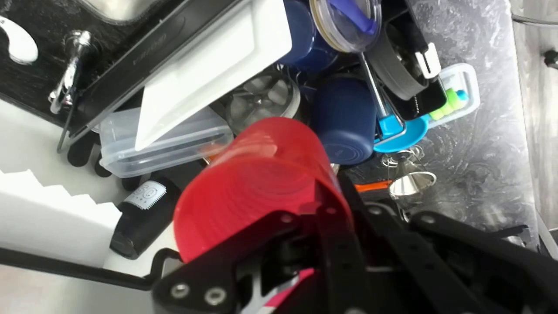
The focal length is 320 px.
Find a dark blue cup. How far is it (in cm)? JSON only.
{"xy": [343, 108], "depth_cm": 42.3}
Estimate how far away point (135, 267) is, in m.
0.46
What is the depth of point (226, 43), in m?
0.30
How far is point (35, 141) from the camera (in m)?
0.45
